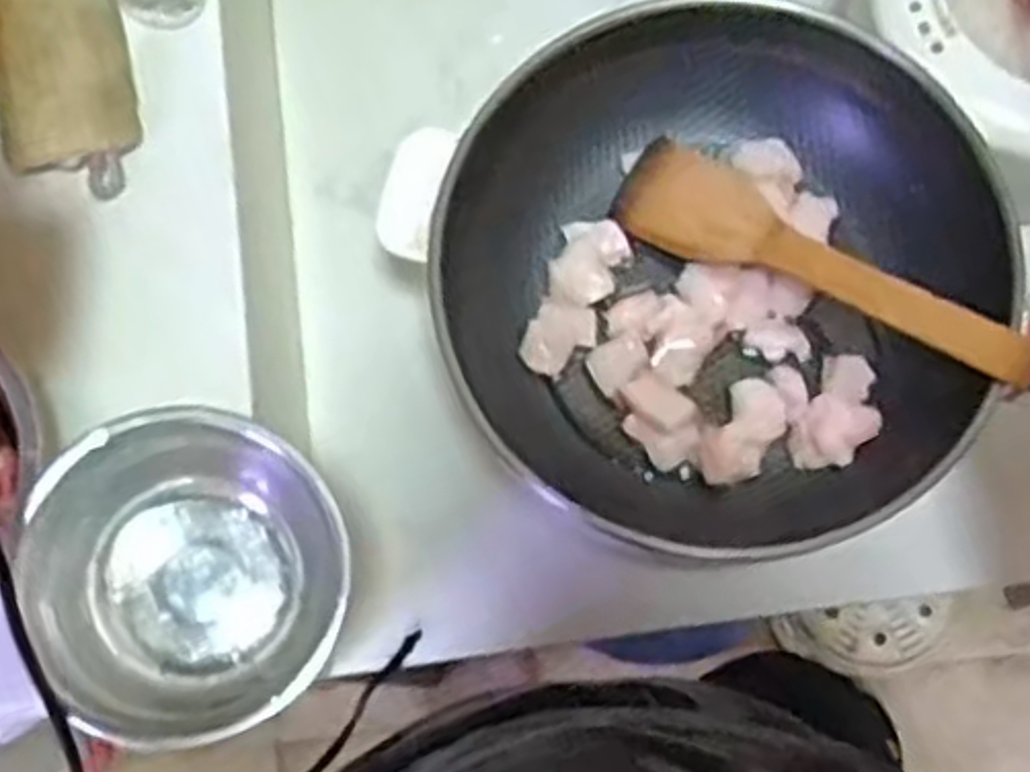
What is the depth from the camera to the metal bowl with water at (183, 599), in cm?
50.1
